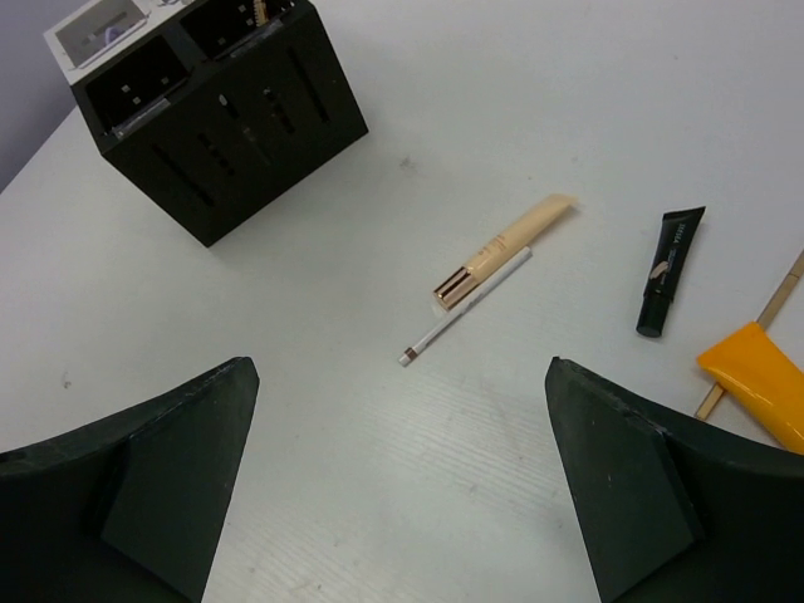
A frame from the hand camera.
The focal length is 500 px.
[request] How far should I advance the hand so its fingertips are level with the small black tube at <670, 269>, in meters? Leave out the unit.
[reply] 0.141
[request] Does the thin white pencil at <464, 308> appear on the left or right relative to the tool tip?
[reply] right
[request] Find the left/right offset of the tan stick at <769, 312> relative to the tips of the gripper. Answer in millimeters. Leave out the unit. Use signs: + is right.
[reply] +229
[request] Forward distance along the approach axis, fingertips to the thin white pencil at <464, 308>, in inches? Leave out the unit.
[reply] 5.8
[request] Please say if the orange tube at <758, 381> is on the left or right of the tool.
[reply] right
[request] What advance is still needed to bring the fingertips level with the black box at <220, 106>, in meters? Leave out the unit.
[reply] 0.268
